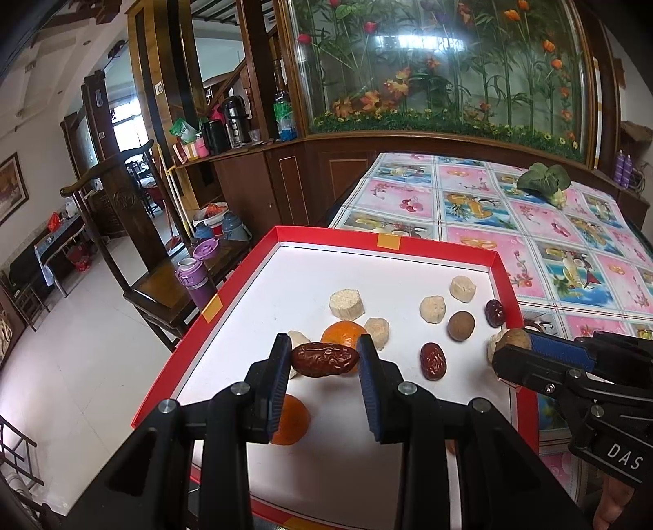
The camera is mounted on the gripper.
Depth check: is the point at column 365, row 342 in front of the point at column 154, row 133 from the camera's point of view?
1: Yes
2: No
1
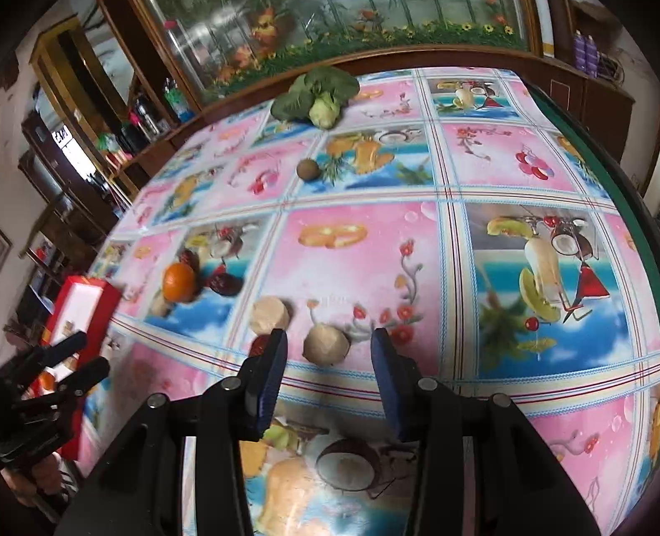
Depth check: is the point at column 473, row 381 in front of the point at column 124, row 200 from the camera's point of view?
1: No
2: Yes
2
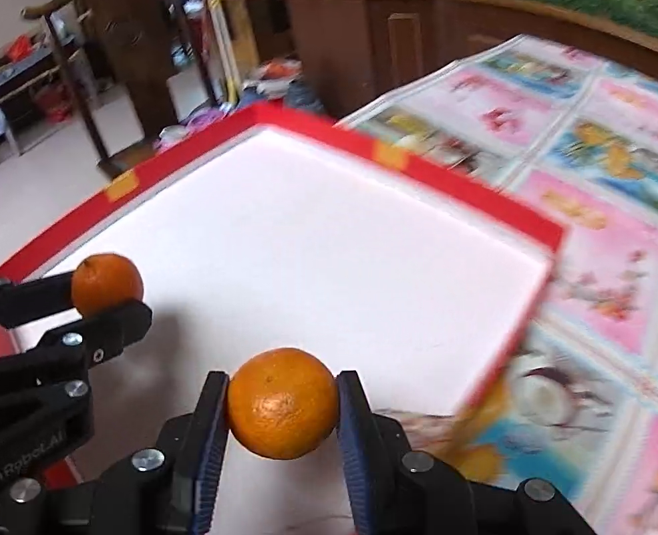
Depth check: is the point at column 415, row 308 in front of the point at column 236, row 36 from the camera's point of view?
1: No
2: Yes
2
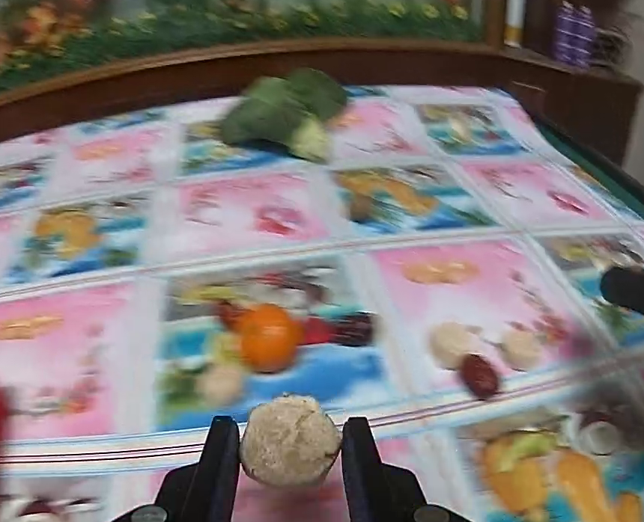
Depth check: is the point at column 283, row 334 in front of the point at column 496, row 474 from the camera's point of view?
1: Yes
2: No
2
